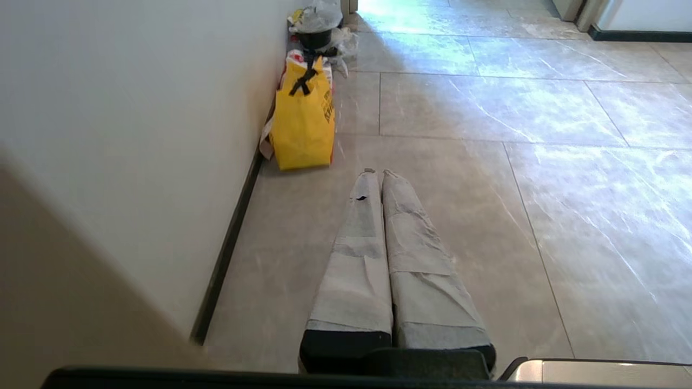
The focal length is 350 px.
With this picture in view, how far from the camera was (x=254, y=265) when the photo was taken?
2.901ft

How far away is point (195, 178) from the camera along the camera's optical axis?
721mm

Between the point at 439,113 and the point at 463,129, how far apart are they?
0.120 metres

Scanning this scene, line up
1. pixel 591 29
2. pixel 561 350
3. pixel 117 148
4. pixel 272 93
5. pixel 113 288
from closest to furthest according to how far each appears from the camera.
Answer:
1. pixel 113 288
2. pixel 117 148
3. pixel 561 350
4. pixel 272 93
5. pixel 591 29

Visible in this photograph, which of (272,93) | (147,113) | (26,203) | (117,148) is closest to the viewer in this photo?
(26,203)

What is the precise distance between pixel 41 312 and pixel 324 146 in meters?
0.892

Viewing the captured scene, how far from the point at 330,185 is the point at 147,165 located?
57.5cm

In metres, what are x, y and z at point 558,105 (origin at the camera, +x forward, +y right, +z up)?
(1.341, 0.817, 0.359)

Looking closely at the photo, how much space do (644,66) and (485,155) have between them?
1045 millimetres

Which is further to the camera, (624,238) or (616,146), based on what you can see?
(616,146)

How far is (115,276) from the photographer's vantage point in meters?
0.269

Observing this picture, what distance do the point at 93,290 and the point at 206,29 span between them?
0.661 m

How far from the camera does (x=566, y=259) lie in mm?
890

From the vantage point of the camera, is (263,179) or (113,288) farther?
(263,179)

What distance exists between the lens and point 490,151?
1.166m

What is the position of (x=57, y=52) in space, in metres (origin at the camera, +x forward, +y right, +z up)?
(0.388, -0.320, 0.162)

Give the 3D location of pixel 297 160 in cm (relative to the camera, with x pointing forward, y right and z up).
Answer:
(105.6, -14.4, 11.6)

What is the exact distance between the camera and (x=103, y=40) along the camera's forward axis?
0.452 m

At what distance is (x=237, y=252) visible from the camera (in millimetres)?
910

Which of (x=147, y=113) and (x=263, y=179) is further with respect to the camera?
(x=263, y=179)

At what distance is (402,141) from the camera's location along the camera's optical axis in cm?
120.3

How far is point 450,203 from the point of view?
3.321 ft

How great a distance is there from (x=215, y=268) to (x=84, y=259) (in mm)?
638
